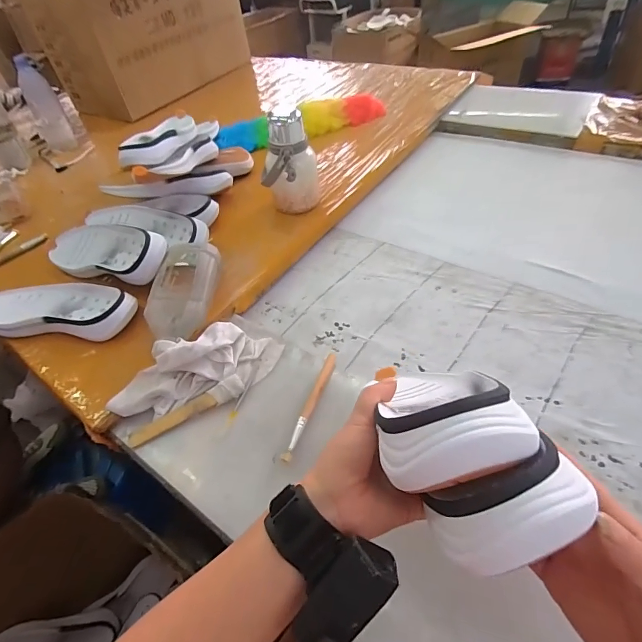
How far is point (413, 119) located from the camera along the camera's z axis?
3.571ft

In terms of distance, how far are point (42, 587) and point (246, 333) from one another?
0.835m

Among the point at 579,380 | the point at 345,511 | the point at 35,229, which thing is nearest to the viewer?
the point at 345,511

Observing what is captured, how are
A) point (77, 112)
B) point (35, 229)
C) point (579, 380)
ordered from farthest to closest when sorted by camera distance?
point (77, 112) → point (35, 229) → point (579, 380)

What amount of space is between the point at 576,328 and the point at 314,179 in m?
0.544

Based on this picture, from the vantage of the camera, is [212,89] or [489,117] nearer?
[489,117]

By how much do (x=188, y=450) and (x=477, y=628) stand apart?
1.255 feet

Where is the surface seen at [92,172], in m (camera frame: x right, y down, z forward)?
(-0.697, -0.455, 1.225)

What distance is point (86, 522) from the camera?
874 mm

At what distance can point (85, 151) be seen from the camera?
1.322 m

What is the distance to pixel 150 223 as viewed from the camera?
2.601 ft

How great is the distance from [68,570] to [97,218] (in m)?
0.801

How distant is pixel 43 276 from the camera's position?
85.4 cm

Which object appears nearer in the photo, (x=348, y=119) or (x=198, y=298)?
(x=198, y=298)

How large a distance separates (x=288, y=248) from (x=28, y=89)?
3.763 feet

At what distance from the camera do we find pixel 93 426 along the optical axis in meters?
0.537

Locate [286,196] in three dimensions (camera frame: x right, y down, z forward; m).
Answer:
(-0.071, -0.255, 0.821)

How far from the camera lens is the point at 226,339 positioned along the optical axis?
0.598m

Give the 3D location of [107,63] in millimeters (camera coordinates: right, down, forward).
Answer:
(-681, -821, 1276)

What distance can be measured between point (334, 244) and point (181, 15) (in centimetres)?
116.7

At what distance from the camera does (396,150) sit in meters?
0.968

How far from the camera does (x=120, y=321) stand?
2.074ft
